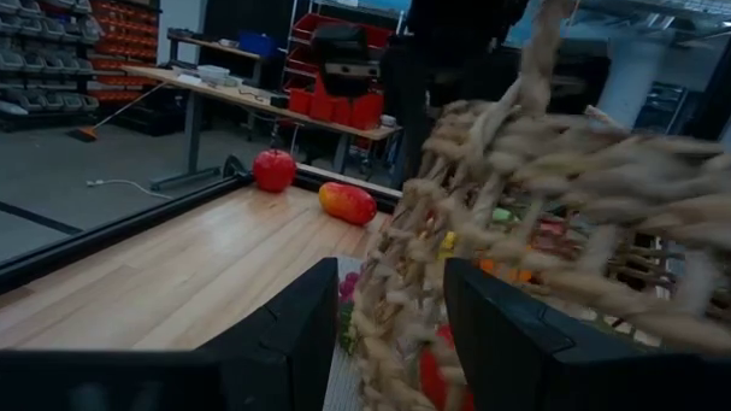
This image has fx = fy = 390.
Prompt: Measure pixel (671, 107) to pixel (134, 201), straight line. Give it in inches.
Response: 207.0

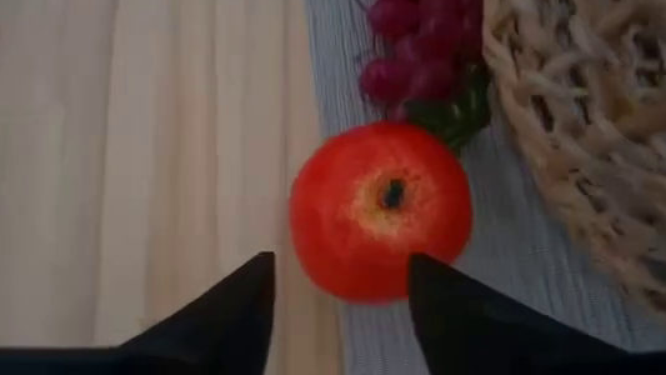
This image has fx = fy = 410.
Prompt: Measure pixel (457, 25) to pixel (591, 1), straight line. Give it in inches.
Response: 2.9

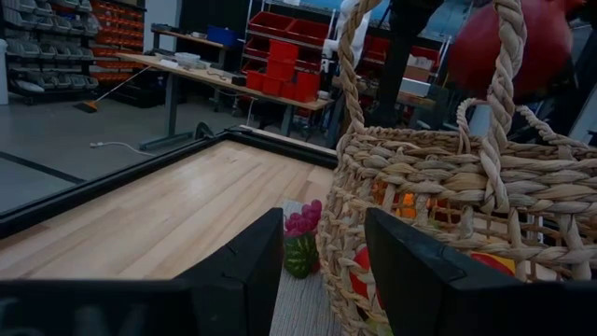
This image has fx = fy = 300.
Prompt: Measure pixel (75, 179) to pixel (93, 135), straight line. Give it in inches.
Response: 38.0

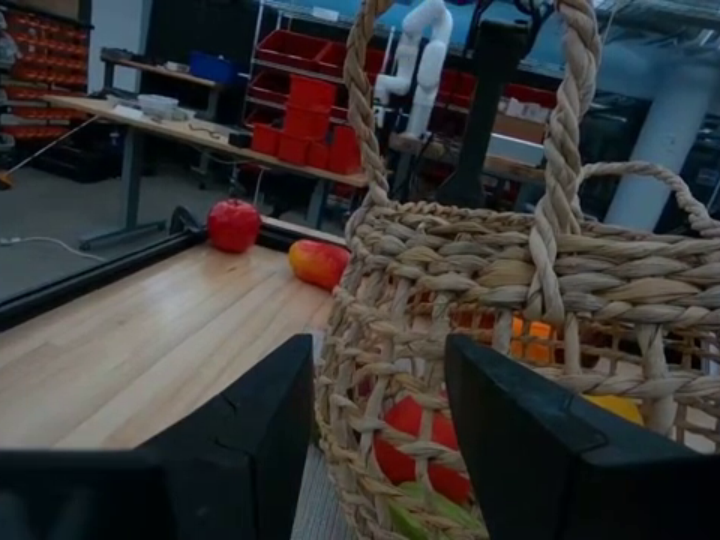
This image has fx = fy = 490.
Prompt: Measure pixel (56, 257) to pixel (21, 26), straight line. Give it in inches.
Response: 88.6

